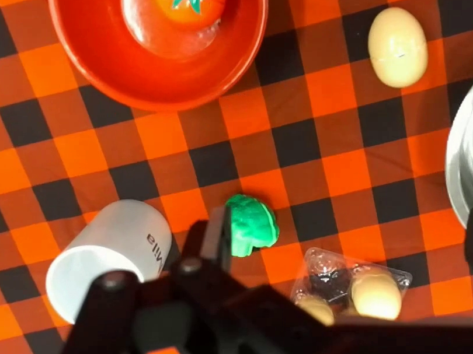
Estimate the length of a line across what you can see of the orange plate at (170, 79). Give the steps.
Physical size ≈ 15.5 cm
Opposite edges: (58, 36), (262, 36)
Size in pixels = 262 - 58 = 204 px
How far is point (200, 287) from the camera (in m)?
0.107
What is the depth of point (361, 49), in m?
0.372
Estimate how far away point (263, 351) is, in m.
0.086
